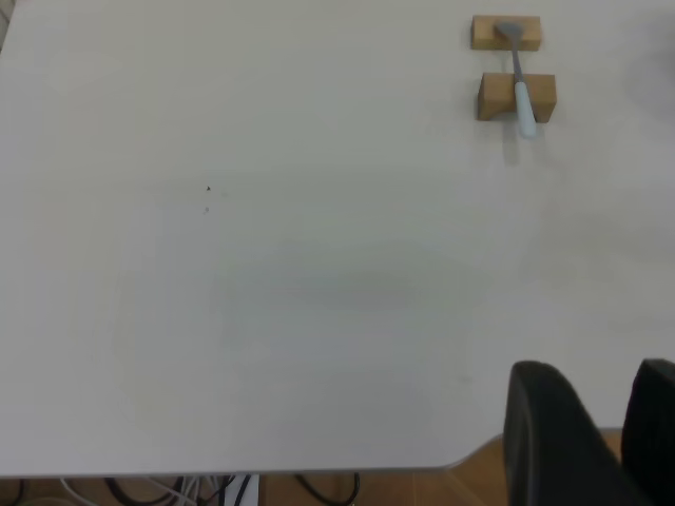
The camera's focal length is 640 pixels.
[request] Which object lies further away from the lens, pixel (157, 381) or pixel (319, 486)?
A. pixel (319, 486)
B. pixel (157, 381)
[reply] A
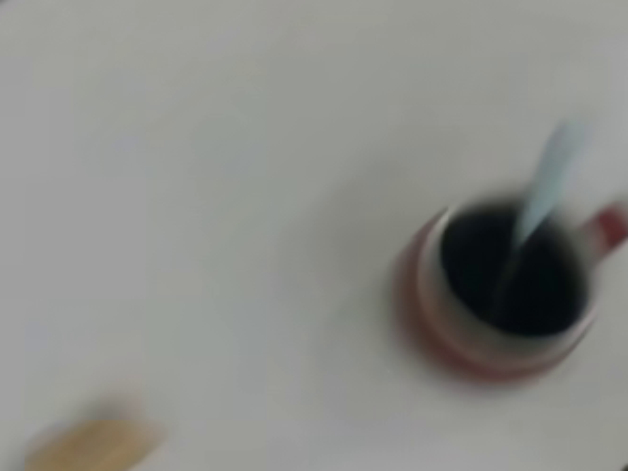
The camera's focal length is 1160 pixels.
[request] Which object lies further away from the lens, pixel (437, 67) or pixel (505, 254)?
A. pixel (437, 67)
B. pixel (505, 254)
[reply] A
